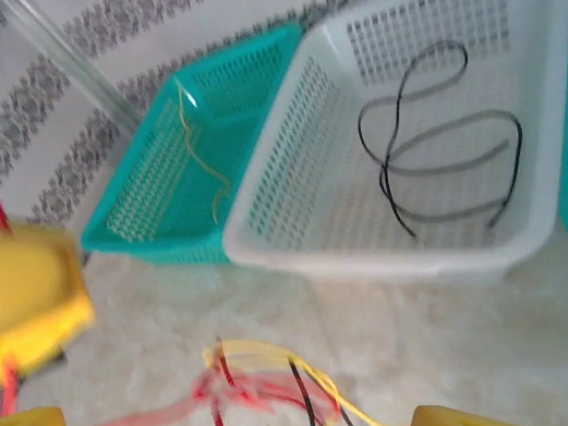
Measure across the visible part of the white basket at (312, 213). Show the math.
Actual span ≈ 27.2 cm
Edge pixels: (261, 136), (561, 140)
Apparent span = √((561 - 261)² + (140 - 136)²) = 300 px
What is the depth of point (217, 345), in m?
0.494
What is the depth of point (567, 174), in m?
0.304
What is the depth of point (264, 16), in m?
0.613
